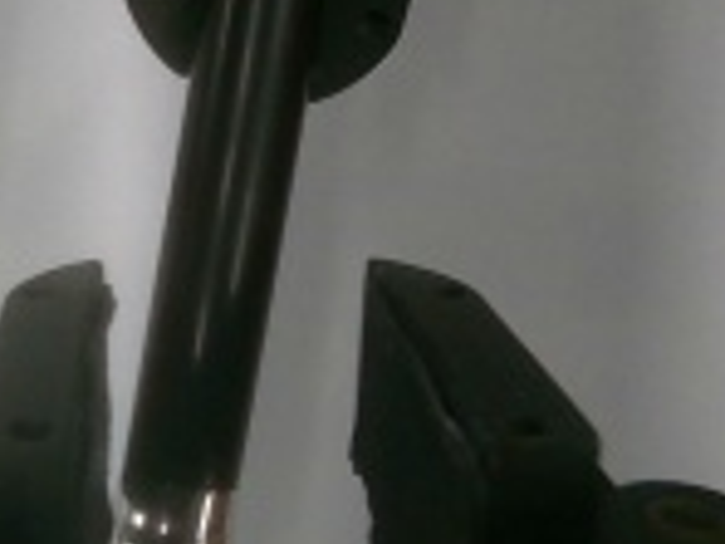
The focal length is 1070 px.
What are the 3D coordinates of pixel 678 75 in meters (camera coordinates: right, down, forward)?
(0.049, -0.032, 0.187)

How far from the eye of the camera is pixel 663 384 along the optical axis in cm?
17.5

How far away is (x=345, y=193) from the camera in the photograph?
17.0 cm

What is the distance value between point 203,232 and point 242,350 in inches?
0.41

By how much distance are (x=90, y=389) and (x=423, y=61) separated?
10.7cm

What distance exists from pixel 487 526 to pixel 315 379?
0.089 meters

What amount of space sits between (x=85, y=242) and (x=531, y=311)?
7.0 centimetres

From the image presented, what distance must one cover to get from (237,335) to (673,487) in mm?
34

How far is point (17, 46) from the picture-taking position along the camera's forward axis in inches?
6.42

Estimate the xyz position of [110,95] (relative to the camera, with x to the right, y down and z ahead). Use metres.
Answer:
(-0.040, -0.028, 0.165)

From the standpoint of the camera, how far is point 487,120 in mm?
178

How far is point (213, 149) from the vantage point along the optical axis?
88 mm

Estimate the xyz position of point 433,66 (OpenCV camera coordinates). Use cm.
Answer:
(1.0, -3.3, 17.8)

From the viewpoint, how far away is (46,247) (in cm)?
15.8

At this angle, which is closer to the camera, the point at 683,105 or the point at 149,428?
the point at 149,428

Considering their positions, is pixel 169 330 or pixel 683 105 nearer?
pixel 169 330

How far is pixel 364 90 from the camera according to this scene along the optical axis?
0.174m

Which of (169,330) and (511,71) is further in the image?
(511,71)

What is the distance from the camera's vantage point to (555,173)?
7.02 inches

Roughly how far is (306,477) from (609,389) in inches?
1.91

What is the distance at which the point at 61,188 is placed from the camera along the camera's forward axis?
16.0 cm
